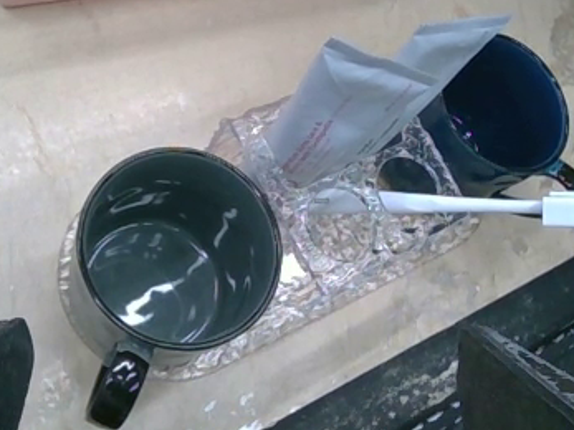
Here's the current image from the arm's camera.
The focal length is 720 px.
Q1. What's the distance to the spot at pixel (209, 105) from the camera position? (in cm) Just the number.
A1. 44.0

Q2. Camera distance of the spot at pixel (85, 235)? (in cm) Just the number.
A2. 29.1

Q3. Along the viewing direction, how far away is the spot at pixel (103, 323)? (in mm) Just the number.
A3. 297

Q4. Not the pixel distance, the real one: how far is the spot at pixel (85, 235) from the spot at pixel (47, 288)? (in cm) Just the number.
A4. 9.3

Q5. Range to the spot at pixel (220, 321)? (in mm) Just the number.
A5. 347

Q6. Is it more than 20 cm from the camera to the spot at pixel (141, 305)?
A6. Yes

